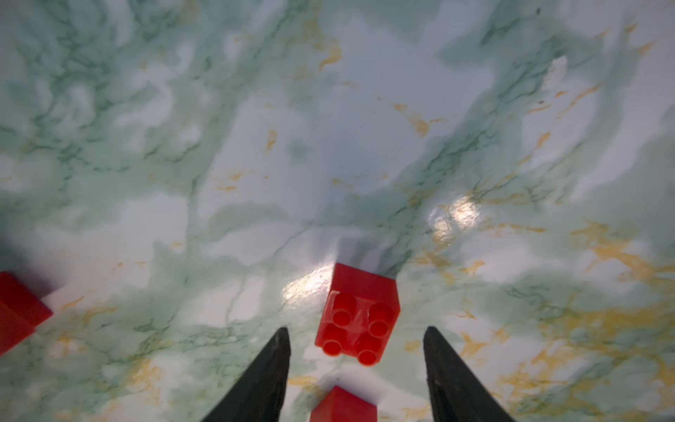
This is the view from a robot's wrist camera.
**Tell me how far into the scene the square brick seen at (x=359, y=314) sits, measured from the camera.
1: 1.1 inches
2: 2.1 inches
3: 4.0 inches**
3

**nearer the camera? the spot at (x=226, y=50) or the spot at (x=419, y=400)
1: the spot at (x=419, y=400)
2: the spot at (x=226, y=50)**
2

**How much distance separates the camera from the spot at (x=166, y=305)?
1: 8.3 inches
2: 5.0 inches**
2

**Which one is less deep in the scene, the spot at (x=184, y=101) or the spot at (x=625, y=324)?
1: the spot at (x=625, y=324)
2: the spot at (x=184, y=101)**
2

